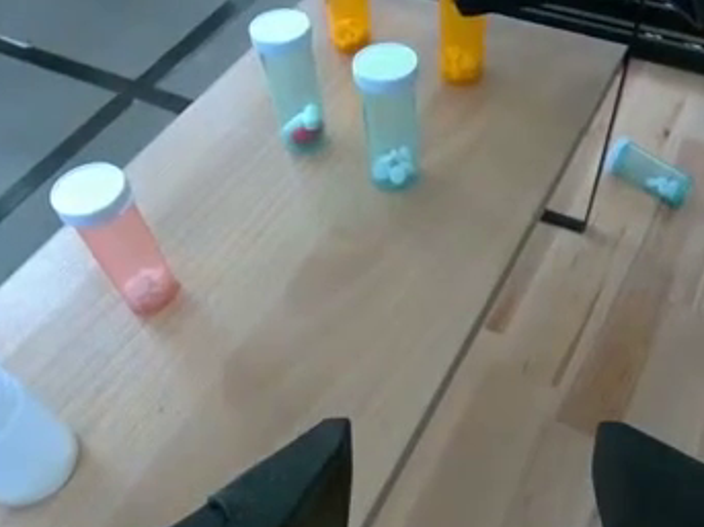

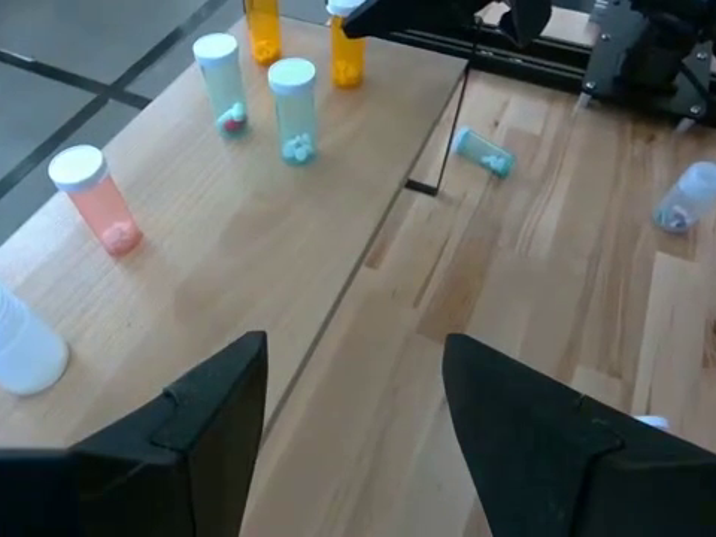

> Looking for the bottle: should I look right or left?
Left.
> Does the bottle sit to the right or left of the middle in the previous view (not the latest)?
Left.
